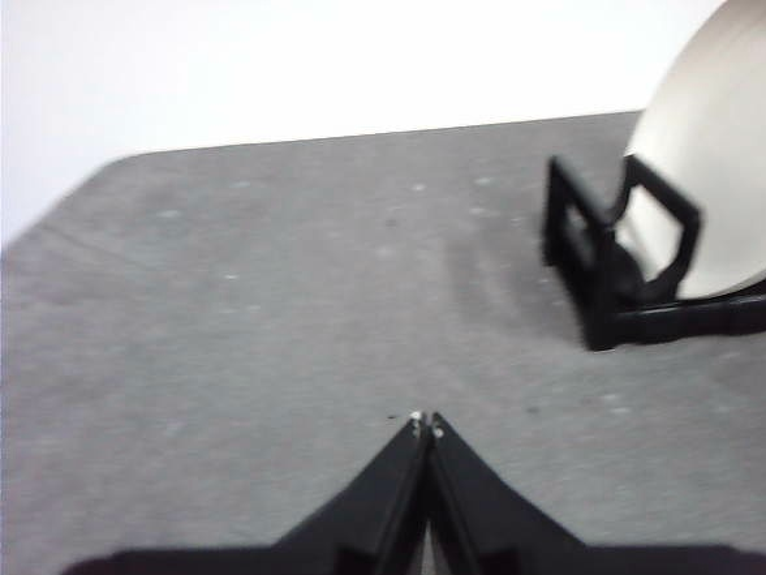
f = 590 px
Taken left-right from the claw, the plate rack @ <612, 266> is located 10.0 cm right.
Taken left-right from the claw, the yellow plate @ <749, 157> is located 19.8 cm right.
In the gripper's camera frame, the direction toward the yellow plate @ <749, 157> is up.
Along where the gripper points, the separation between its tips and the plate rack @ <612, 266> is 19.3 cm.
